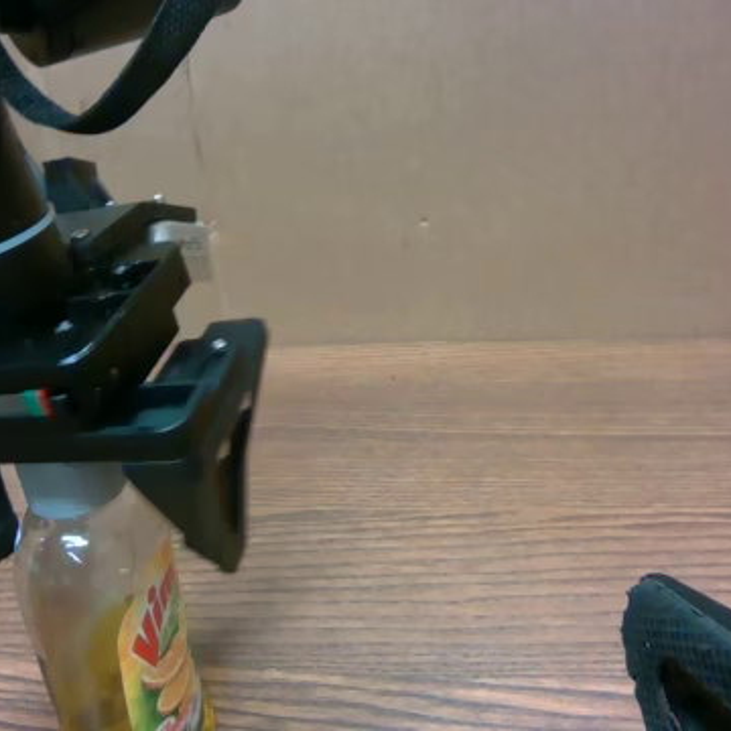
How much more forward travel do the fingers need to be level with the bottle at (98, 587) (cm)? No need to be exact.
About 8 centimetres.

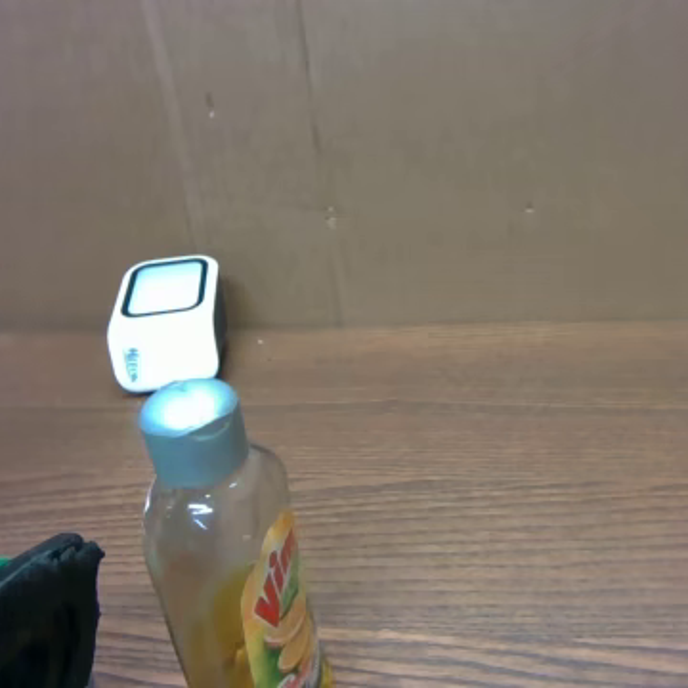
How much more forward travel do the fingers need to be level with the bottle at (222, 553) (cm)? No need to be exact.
About 8 centimetres.

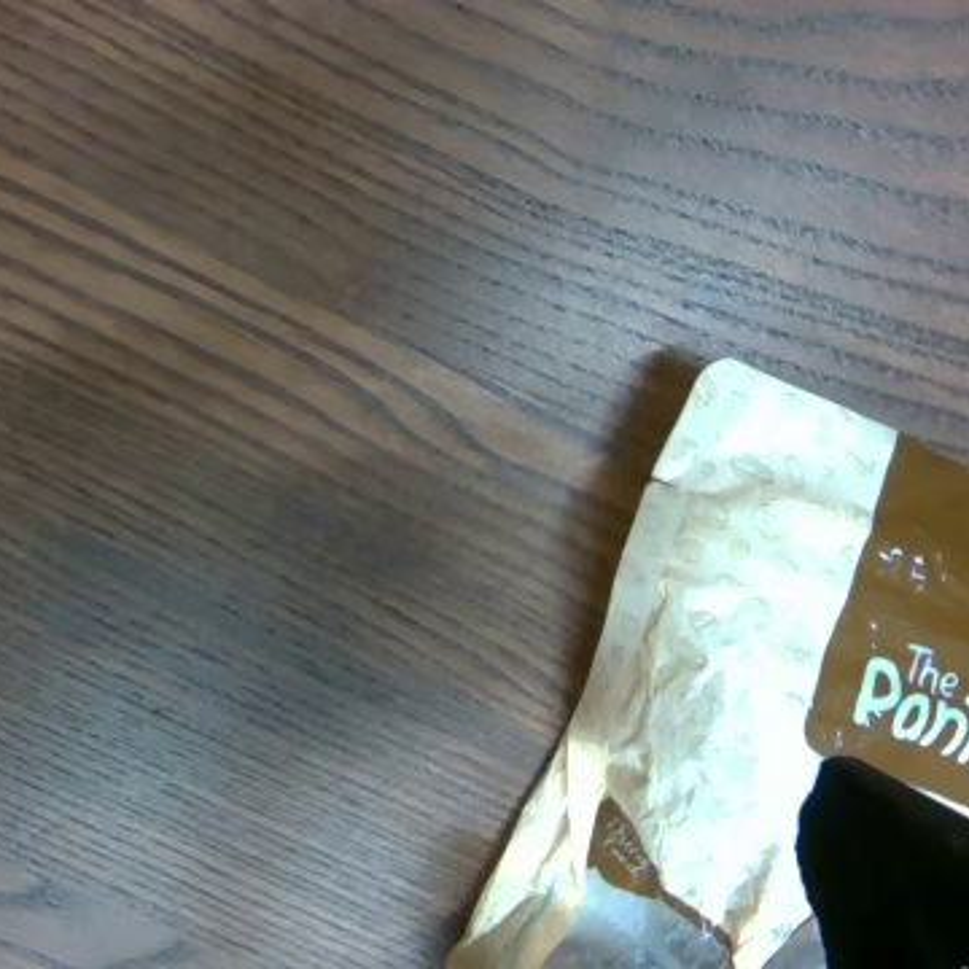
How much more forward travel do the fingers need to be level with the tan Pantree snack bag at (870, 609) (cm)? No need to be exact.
About 7 centimetres.

